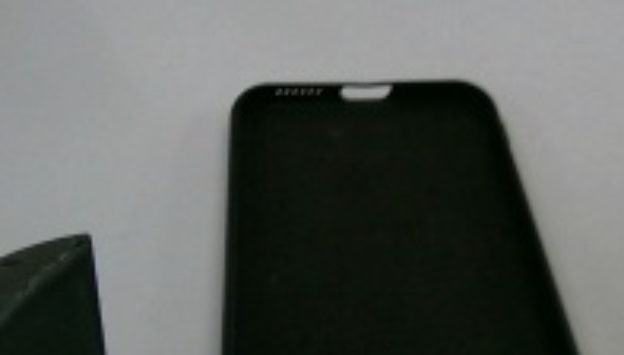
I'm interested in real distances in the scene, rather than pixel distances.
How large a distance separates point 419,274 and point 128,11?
143 mm

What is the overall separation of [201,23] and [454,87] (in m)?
0.090

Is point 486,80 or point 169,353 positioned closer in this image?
point 169,353

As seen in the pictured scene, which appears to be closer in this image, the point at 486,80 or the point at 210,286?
the point at 210,286

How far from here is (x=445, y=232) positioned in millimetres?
180

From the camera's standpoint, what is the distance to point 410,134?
20.6cm

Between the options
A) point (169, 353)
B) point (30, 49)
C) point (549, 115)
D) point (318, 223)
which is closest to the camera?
point (169, 353)

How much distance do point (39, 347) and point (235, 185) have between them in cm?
11.3

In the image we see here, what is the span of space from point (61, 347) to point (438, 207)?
0.400 ft

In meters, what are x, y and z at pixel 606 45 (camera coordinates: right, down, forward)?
(0.102, -0.045, 0.235)

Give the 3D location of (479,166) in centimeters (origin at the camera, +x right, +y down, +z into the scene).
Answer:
(4.9, -0.3, 19.7)

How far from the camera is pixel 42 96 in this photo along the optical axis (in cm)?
21.6

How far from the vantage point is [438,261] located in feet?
0.572

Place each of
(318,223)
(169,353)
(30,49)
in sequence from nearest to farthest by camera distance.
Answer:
(169,353), (318,223), (30,49)

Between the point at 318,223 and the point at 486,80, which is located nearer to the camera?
the point at 318,223

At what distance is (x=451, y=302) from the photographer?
0.166 m

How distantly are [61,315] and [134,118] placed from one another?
132 mm

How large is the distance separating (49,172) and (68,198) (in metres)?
0.012

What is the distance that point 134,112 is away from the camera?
0.211m

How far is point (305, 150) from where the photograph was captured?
20.1cm

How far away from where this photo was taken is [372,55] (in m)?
0.231

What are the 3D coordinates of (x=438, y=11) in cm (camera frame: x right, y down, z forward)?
(4.6, -5.9, 24.8)

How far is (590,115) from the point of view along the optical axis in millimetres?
211
